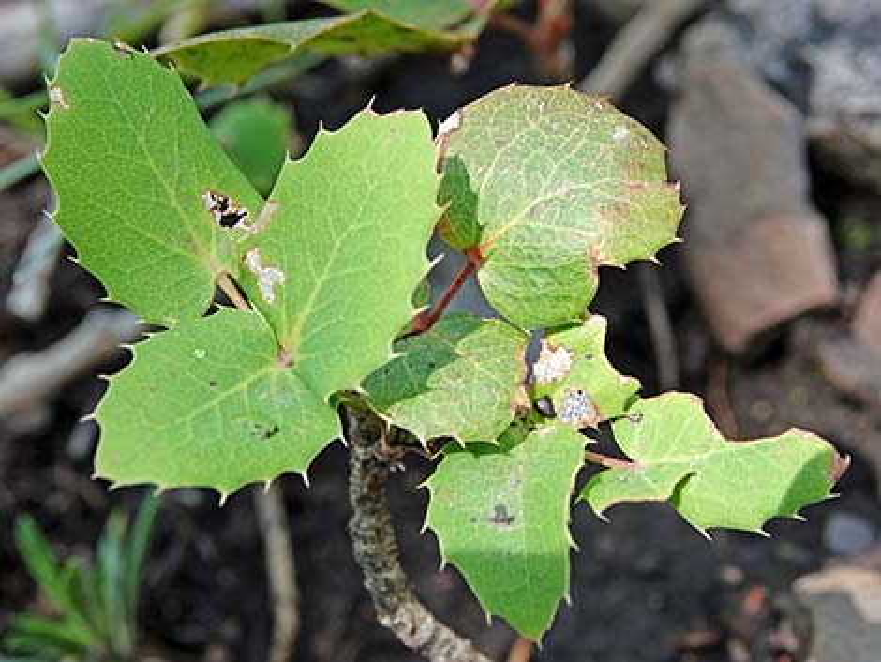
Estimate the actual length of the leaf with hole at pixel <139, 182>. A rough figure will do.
It measures roughly 45 millimetres.
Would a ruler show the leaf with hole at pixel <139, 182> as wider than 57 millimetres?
no
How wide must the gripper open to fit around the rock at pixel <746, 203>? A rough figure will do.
That'd be about 33 millimetres.
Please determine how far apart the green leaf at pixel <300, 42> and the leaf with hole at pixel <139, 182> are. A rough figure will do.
Around 76 millimetres, point to point.
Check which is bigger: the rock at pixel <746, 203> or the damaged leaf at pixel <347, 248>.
The rock, by longest dimension.
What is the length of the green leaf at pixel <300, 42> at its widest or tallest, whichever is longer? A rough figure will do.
Around 61 millimetres, longest side.
